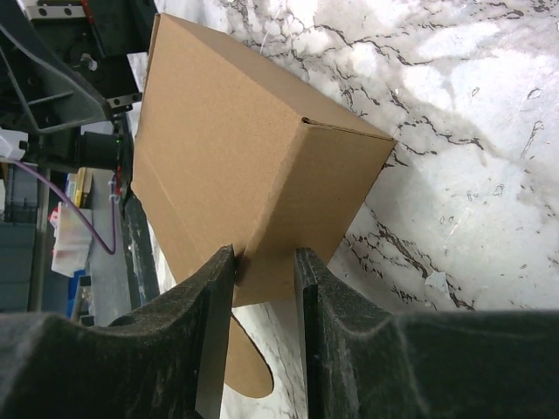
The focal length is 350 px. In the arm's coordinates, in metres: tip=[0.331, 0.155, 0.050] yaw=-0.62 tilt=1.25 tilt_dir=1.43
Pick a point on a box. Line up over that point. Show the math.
Box: at (251, 161)
Spot straight below the gripper: (265, 253)
Offset right in the picture ~ 0.008 m, ignoring height (the point only appears left of the landing spot because of the viewpoint)
Offset up in the picture ~ 0.037 m
Picture right, in the arm's axes = (cos(yaw), sin(yaw)) = (cos(-0.62), sin(-0.62)) = (0.814, -0.581)
Picture up, in the arm's axes = (-sin(yaw), cos(yaw)) = (0.581, 0.814)
Move = offset right * picture right + offset up * picture up = 0.008 * (0.814, -0.581) + 0.037 * (0.581, 0.814) = (0.028, 0.025) m
Goal = tip + move = (0.331, 0.155) + (0.028, 0.025) = (0.359, 0.180) m
Length of the move = sqrt(0.028**2 + 0.025**2) = 0.038 m
Lined up before moving (within 0.02 m)? 0.038 >= 0.02, so no
